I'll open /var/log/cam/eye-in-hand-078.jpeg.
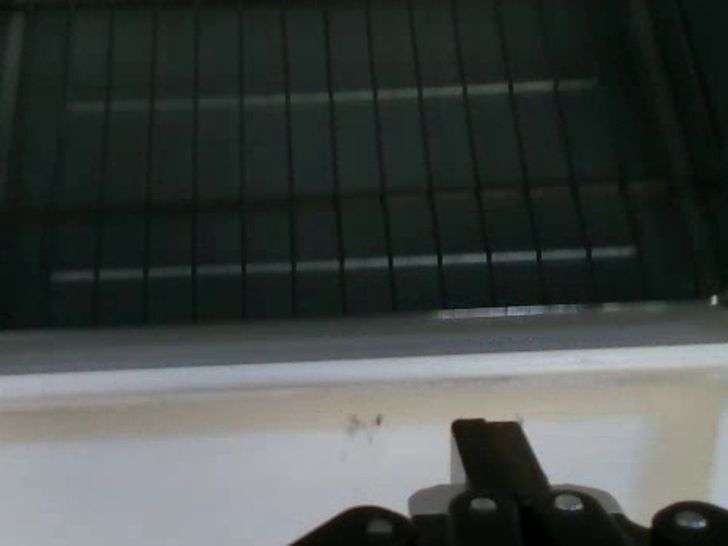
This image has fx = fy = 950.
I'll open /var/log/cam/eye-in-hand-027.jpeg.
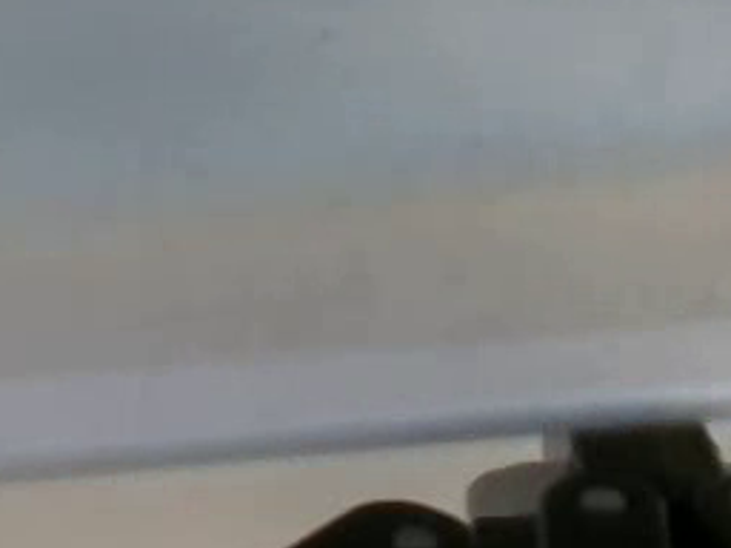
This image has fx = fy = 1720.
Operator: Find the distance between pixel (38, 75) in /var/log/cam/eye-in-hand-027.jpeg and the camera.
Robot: 36.7 cm
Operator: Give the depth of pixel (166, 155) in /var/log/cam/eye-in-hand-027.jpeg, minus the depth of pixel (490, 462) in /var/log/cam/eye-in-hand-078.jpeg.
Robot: 21.1 cm
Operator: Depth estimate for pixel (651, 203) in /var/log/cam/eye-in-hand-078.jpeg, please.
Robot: 48.5 cm
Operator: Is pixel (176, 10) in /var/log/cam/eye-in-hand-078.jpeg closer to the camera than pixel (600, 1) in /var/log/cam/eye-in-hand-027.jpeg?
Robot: no
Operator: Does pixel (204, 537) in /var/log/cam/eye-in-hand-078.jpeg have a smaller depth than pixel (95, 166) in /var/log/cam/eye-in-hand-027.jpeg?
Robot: no
